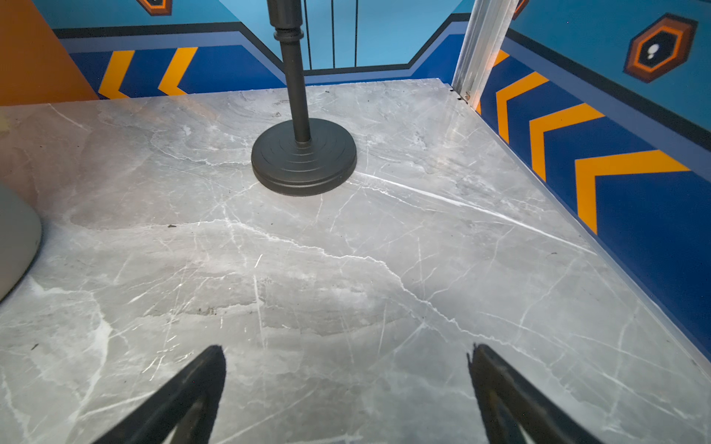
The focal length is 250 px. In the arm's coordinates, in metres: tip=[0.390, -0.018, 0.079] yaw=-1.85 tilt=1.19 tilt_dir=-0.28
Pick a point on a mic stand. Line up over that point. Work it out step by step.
Mic stand: pixel (304, 158)
Going straight down, the gripper lands at: (344, 391)
Offset right in the picture ≈ -0.039 m
Offset up in the picture ≈ 0.183 m
Picture right, in the arm's axes = (cos(yaw), sin(yaw)) = (cos(-1.85), sin(-1.85)) = (-0.276, -0.961)
Picture up, in the arm's axes = (-sin(yaw), cos(yaw)) = (0.961, -0.276)
Move = offset right * picture right + offset up * picture up = -0.039 * (-0.276, -0.961) + 0.183 * (0.961, -0.276) = (0.187, -0.013) m
Goal = tip + move = (0.390, -0.018) + (0.187, -0.013) = (0.577, -0.031) m
Distance to move = sqrt(0.187^2 + (-0.013)^2) = 0.187 m
Lined up before moving (within 0.02 m)? 0.187 >= 0.02, so no
